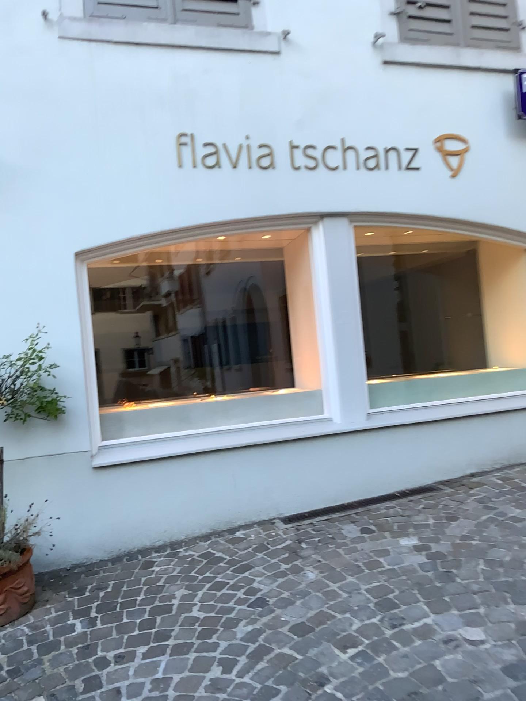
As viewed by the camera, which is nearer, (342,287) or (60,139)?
(60,139)

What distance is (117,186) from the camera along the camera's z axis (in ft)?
11.0

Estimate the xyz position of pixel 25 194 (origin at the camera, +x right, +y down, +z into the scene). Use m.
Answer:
(-1.30, -0.82, 3.21)

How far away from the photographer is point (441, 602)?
237 centimetres

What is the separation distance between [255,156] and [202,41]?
751mm

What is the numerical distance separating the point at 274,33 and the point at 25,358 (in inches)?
99.4

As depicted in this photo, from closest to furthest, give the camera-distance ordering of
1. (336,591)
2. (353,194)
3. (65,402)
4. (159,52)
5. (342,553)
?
1. (336,591)
2. (342,553)
3. (65,402)
4. (159,52)
5. (353,194)

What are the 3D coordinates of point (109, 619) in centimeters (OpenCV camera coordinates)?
(-67, 122, 258)

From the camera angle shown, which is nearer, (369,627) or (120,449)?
(369,627)

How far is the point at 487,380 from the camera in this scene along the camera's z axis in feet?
13.9

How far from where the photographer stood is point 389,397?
3996 millimetres

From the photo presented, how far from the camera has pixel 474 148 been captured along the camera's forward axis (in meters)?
4.13

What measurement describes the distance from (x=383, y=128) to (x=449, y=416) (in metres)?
1.97

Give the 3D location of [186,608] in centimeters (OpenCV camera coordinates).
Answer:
(-34, 118, 260)

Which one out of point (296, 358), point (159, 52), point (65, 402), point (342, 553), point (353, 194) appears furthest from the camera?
point (296, 358)

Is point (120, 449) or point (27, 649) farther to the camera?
point (120, 449)

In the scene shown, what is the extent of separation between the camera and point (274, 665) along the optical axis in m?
2.12

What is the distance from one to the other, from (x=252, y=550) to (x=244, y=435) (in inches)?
26.7

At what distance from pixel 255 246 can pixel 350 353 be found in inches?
38.3

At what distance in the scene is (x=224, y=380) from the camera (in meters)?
3.75

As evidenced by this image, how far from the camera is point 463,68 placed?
13.4 ft

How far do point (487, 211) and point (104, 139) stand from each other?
2.58 meters

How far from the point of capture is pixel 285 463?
3.58m
